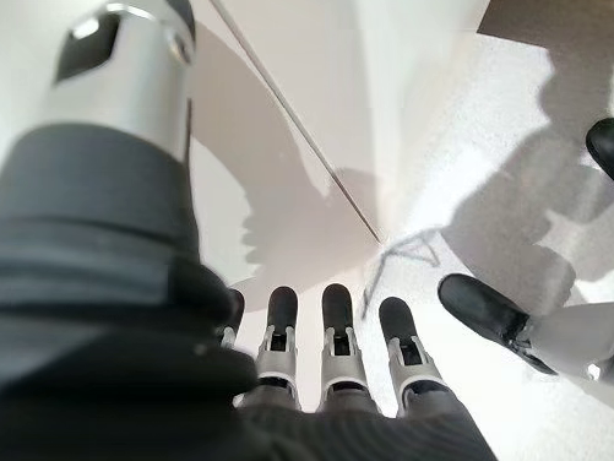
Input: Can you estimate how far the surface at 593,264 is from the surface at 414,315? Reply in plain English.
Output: Somewhere around 24.8 cm.
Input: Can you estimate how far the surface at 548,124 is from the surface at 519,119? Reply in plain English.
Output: Somewhere around 4.0 cm.
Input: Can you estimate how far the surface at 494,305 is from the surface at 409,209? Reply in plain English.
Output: Somewhere around 17.7 cm.
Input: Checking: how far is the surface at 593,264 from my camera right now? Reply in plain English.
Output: Maybe 54.1 cm.
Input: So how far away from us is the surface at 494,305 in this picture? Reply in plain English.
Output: Somewhere near 53.0 cm.
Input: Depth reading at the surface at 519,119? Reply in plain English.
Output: Approximately 58.4 cm.
